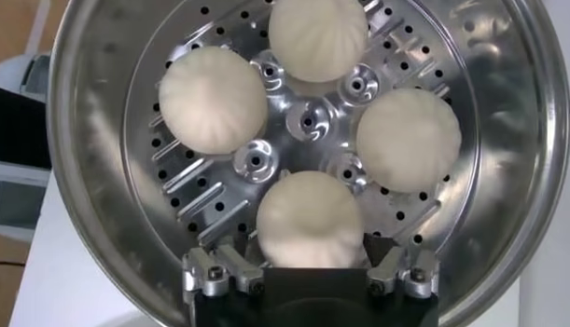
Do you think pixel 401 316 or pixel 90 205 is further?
pixel 90 205

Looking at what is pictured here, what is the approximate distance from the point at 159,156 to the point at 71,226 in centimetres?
22.0

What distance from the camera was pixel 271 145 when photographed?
0.794 feet

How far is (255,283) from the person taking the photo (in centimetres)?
14.5

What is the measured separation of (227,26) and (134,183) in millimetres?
146

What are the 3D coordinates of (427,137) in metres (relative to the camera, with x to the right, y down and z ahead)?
(0.094, -0.017, 0.199)

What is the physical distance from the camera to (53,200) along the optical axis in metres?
0.370

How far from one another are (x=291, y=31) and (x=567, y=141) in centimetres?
18.2

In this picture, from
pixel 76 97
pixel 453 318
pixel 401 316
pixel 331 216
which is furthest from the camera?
pixel 331 216

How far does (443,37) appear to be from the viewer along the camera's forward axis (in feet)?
0.819

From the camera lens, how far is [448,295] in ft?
0.529

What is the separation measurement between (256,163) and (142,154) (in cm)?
8.7

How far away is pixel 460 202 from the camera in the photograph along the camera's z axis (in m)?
0.237

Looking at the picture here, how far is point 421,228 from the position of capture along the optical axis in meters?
0.236

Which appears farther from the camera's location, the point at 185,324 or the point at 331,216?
the point at 331,216

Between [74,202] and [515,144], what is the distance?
0.892ft

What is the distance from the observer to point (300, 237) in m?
0.225

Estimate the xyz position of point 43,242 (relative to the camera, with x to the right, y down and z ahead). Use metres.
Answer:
(-0.285, 0.094, 0.363)

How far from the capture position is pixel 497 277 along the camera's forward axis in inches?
6.16

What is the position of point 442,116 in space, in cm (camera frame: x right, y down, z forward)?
(10.6, -3.1, 20.2)

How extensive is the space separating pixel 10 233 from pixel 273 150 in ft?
3.312

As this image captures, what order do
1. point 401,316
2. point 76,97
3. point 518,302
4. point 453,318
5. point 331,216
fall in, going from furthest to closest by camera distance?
1. point 518,302
2. point 331,216
3. point 76,97
4. point 453,318
5. point 401,316
